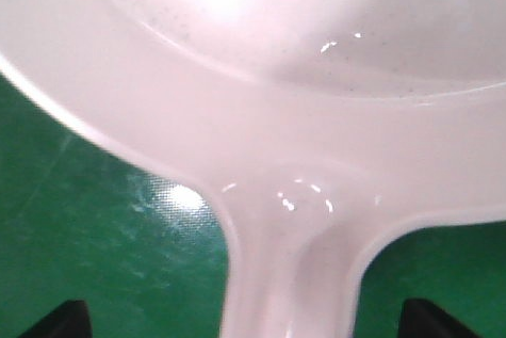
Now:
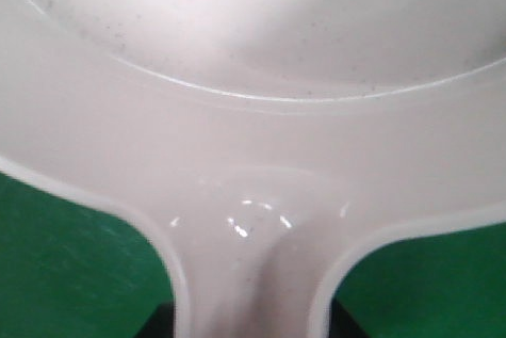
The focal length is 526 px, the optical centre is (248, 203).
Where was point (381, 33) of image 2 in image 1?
out of view
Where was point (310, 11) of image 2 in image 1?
out of view
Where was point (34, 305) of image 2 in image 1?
[81, 286]
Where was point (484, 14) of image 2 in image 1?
out of view
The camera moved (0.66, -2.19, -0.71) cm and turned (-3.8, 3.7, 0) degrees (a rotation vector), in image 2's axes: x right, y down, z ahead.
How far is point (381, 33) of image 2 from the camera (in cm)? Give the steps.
Same point in image 1: out of view, so can't triangulate
Depth ~ 12.2 cm
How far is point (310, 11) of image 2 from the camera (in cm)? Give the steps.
Same point in image 1: out of view, so can't triangulate
Depth ~ 12.1 cm
